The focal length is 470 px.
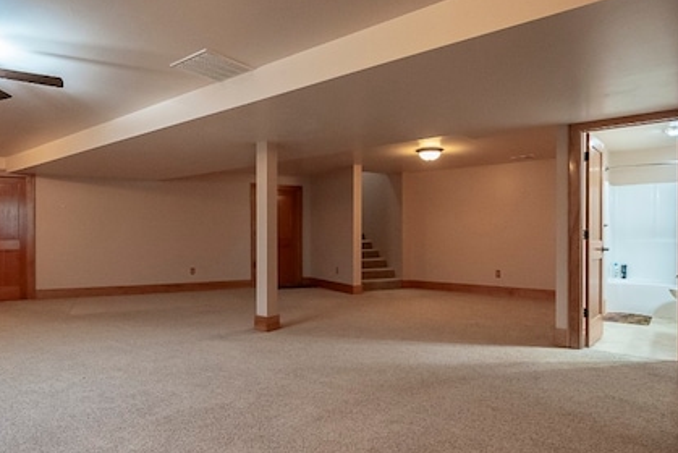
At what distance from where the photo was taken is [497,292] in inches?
305

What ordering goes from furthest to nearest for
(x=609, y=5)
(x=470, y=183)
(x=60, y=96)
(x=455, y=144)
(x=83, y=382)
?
(x=470, y=183)
(x=455, y=144)
(x=60, y=96)
(x=83, y=382)
(x=609, y=5)

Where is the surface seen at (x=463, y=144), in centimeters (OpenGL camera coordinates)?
(164, 107, -626)

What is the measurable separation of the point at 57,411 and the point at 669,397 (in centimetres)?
364

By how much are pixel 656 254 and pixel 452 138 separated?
4.19 m

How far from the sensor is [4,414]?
249 cm

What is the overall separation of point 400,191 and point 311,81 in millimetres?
6162

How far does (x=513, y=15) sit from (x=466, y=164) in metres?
5.88

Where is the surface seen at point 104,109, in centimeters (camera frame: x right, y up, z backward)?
(-221, 110, -437)

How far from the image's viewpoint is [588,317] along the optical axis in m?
4.25

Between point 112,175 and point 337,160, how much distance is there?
3.71m

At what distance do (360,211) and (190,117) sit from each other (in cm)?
457

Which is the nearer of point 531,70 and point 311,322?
point 531,70

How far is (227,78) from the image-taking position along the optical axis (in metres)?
3.46

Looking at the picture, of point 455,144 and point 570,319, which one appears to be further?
point 455,144

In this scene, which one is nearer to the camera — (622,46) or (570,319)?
(622,46)

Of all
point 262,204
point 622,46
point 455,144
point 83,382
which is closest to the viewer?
point 622,46

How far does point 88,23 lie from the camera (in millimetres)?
2575

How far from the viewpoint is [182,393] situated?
286 cm

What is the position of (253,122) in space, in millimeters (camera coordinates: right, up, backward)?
(-739, 889, -4011)

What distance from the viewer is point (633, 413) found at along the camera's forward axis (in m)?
2.63

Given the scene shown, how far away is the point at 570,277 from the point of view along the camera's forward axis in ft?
13.8

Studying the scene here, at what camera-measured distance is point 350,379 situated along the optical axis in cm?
318
